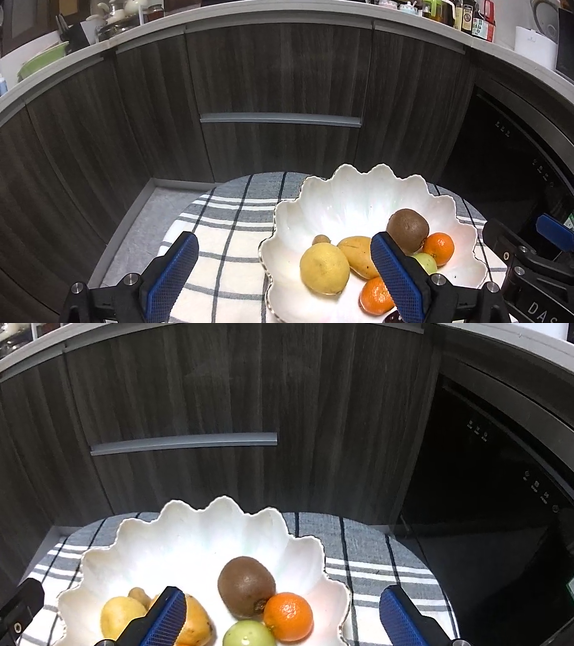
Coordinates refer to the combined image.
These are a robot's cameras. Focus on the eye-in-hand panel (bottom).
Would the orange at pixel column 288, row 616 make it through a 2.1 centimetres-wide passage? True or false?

False.

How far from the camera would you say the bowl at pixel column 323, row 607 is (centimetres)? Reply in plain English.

I'd say 24.8 centimetres.

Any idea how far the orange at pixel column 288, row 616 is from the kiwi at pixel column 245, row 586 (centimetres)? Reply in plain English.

Somewhere around 4.9 centimetres.

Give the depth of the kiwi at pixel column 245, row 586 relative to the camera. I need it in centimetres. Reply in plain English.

25.3 centimetres, roughly.

